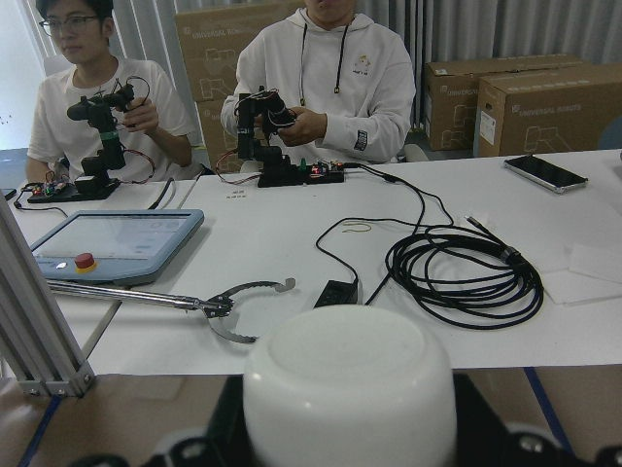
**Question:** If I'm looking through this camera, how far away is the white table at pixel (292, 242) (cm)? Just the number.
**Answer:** 81.1

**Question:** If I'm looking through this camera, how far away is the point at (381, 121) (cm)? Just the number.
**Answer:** 133.3

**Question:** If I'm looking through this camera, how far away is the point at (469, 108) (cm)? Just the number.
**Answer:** 270.5

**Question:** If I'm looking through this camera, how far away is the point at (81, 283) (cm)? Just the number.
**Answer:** 72.8

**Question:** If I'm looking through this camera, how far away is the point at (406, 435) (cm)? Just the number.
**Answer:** 10.6

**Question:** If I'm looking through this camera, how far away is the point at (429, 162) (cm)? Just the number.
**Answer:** 104.5

